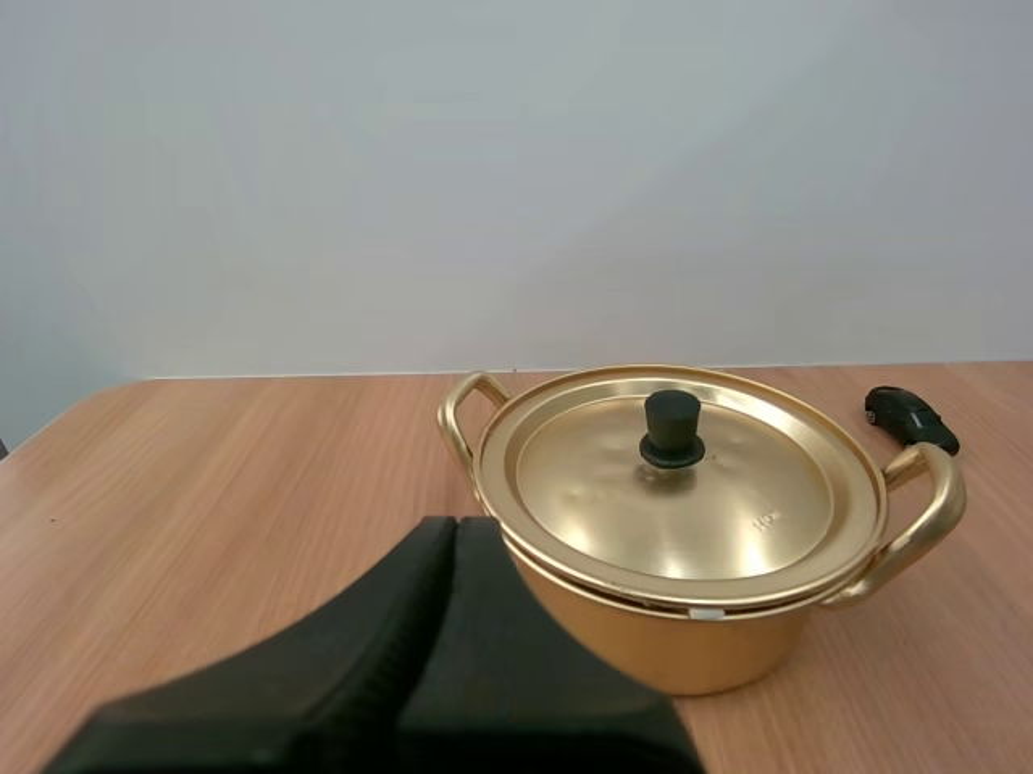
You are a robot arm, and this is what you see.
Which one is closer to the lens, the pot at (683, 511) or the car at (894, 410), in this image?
The pot.

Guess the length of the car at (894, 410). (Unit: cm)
About 6.2 cm.

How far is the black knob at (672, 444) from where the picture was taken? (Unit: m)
About 0.257 m.

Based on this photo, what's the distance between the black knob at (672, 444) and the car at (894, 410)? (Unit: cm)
About 23.2 cm.

